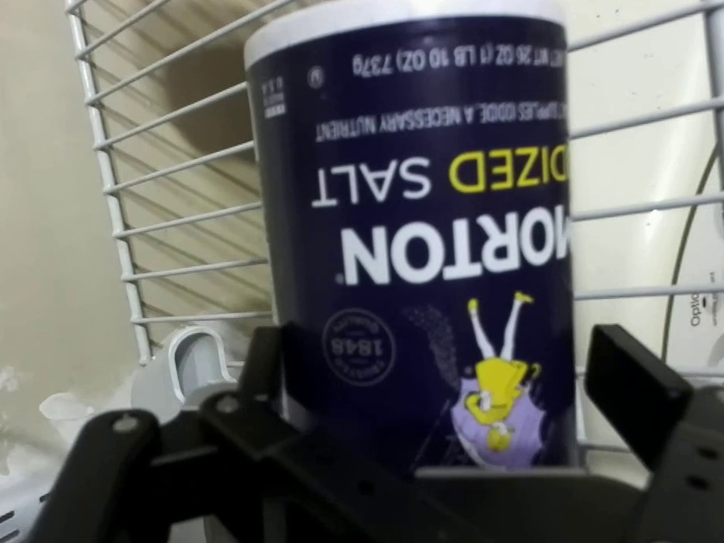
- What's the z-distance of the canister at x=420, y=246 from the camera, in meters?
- The camera is 0.126m from the canister at x=420, y=246.
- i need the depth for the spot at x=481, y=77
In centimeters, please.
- Close to 12.1cm.
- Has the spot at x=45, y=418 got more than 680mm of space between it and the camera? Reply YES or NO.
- NO
